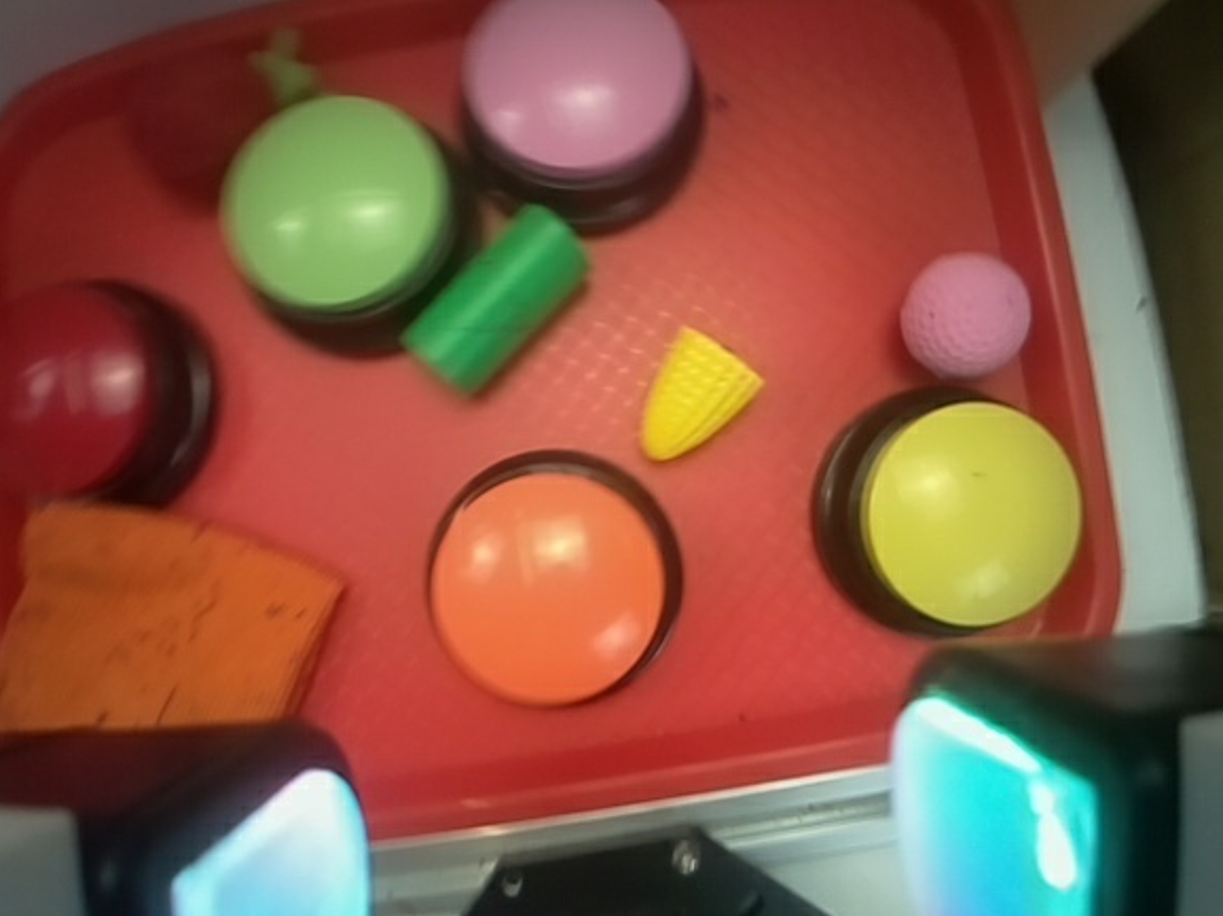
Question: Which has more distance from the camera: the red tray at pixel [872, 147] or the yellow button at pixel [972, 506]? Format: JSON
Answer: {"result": "red tray"}

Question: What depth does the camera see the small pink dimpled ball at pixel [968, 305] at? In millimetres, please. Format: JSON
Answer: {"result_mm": 213}

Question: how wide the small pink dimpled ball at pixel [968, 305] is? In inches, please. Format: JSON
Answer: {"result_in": 1.5}

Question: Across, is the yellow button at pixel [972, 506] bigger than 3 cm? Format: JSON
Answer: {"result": true}

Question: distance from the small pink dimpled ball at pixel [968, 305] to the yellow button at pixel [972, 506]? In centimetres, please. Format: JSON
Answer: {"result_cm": 6.3}

